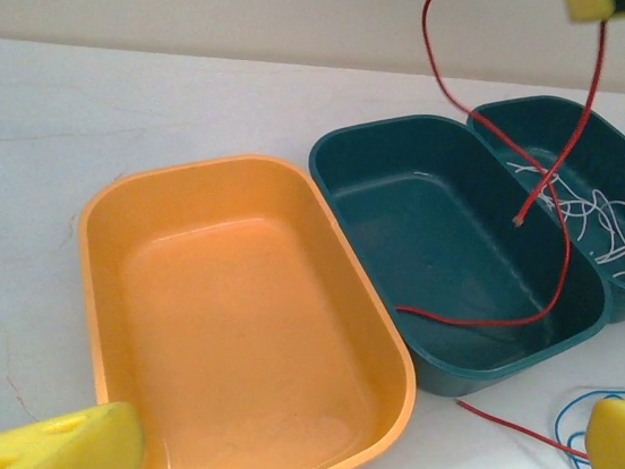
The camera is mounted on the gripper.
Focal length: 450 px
Depth to the orange tray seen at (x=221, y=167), please.
A) 16.7 centimeters
B) 34.2 centimeters
B

Identify whether the orange tray is left or right of the gripper in the image.
A) right
B) left
B

